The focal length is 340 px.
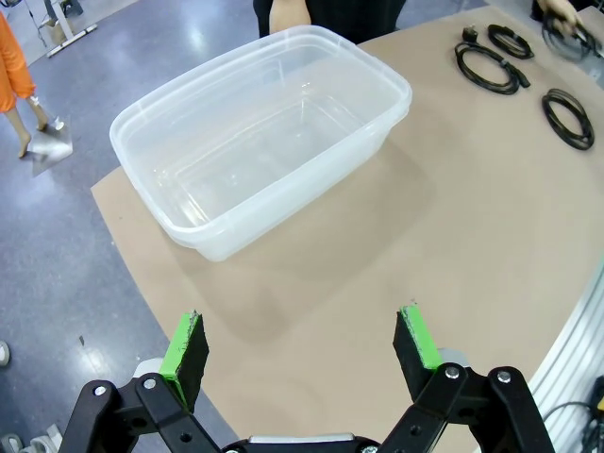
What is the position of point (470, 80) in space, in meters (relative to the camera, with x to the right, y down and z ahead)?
(0.337, -0.301, 0.579)

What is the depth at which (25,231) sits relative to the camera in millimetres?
1375

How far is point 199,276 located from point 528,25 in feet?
3.759

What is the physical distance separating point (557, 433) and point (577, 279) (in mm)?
306

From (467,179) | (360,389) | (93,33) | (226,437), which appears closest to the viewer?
(360,389)

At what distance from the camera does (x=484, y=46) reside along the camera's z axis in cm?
62.2

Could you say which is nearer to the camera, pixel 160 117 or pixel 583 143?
pixel 160 117

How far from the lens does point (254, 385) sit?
0.341 m

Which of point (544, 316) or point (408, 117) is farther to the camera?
point (408, 117)

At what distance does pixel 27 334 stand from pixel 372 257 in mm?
1593

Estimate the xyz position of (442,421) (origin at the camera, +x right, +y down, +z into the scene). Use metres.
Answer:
(0.036, 0.049, 0.074)

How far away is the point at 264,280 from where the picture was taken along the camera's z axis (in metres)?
0.394

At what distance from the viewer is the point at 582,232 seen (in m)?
0.440

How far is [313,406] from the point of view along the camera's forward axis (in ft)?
1.093

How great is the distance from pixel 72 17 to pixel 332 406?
3680 millimetres

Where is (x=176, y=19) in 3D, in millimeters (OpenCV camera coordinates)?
(-946, -1607, 2120)

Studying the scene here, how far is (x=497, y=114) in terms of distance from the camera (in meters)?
0.541

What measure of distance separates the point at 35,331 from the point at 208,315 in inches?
55.18

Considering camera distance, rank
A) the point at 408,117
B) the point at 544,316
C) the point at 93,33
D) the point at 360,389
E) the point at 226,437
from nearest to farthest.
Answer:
the point at 360,389 → the point at 544,316 → the point at 408,117 → the point at 226,437 → the point at 93,33

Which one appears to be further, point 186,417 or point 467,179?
point 467,179

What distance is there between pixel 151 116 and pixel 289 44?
0.747ft

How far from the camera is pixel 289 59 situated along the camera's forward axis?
0.493 meters

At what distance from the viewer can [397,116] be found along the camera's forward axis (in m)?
0.371
